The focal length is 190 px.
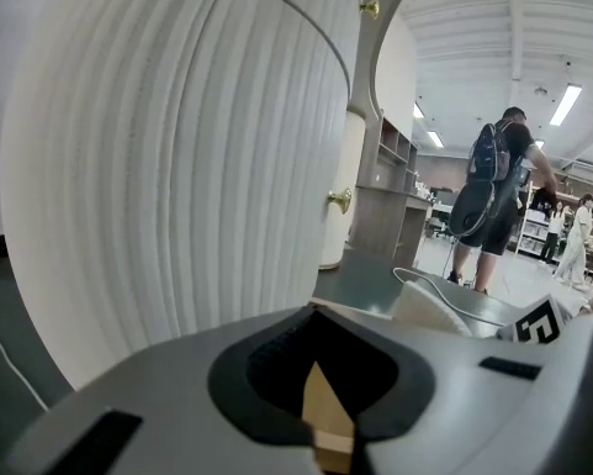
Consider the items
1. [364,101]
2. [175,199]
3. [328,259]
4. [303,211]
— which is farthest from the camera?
[328,259]

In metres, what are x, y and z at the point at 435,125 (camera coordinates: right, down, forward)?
(3.569, -2.846, 3.517)

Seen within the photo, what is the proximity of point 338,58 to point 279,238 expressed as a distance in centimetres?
13.8

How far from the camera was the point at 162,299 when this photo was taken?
78mm

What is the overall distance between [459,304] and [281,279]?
88.8 cm

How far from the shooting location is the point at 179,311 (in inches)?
3.35

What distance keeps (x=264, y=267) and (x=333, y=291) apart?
2.042 feet

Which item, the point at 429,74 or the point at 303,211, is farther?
the point at 429,74

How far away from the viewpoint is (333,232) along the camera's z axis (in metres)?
0.797

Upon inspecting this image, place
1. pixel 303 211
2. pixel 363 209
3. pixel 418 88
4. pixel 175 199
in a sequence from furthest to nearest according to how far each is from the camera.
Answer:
pixel 418 88, pixel 363 209, pixel 303 211, pixel 175 199

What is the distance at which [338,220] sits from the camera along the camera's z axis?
789mm

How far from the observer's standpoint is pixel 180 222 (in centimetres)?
7.3

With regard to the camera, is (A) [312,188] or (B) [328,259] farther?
(B) [328,259]

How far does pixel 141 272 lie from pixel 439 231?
16.558 ft

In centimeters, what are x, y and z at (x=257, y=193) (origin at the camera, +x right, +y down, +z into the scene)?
(-2.0, -2.2, 9.2)

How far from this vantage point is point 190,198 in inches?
2.84

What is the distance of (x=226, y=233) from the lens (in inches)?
3.48

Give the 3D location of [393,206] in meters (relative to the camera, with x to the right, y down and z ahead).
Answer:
(0.640, -0.196, 1.114)

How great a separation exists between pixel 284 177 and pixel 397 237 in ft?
3.984

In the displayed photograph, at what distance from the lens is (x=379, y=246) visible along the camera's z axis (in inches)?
47.92

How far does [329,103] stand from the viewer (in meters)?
0.110

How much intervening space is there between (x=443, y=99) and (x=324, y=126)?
14.563 ft

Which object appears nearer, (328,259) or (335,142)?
(335,142)
